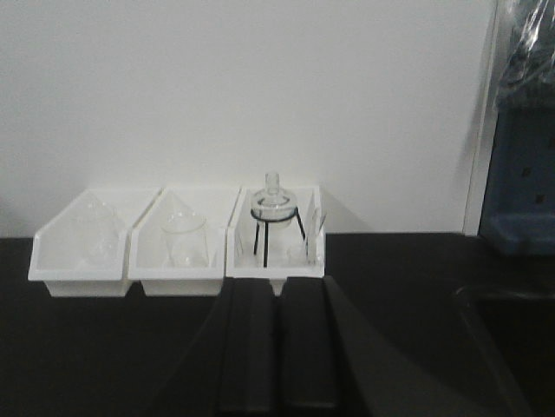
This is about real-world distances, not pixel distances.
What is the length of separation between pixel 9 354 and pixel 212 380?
2.235 ft

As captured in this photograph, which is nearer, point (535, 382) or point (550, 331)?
point (535, 382)

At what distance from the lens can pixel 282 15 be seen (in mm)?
720

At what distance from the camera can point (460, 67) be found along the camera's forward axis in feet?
2.424

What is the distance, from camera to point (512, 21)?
0.663m

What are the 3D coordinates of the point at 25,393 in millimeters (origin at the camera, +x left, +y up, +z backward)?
(322, -254, -553)

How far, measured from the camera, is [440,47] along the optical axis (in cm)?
72.7

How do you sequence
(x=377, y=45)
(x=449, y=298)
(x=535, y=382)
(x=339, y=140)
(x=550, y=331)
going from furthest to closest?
(x=339, y=140)
(x=377, y=45)
(x=449, y=298)
(x=550, y=331)
(x=535, y=382)

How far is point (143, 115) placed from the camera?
2.634ft

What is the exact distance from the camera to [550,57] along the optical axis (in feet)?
2.088

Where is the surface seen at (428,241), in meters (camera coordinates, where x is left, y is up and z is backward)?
(-0.294, -0.091, -0.836)

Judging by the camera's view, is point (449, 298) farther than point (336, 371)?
Yes

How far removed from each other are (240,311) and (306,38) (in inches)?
27.57

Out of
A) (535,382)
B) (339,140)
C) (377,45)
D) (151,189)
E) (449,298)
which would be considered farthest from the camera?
(151,189)

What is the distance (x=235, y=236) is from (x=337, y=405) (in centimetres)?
62.8

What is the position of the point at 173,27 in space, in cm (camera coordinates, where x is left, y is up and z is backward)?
(17.6, 28.5, -73.5)

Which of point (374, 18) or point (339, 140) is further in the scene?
point (339, 140)

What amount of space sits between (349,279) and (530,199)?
37.7 cm

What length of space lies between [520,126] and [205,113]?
1.805 ft

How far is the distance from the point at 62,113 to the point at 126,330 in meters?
0.428

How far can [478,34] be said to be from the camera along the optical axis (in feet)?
2.350

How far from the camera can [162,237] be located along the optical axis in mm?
742

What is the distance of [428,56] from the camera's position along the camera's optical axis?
2.407 feet
